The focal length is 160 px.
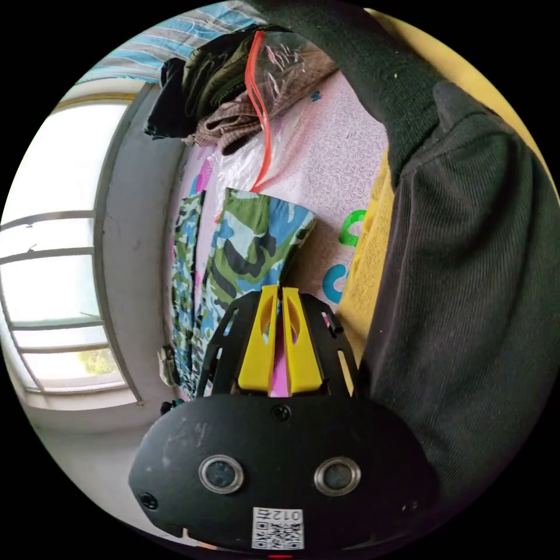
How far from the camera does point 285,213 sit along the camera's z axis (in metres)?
0.218

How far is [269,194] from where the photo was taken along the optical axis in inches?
9.31

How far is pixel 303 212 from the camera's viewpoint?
195mm

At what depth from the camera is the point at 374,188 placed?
139mm

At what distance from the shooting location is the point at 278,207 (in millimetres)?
225

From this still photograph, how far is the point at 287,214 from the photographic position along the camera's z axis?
216 millimetres

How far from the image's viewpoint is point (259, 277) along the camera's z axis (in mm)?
262

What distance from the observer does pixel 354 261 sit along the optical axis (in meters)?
0.156

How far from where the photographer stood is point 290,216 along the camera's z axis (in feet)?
0.694
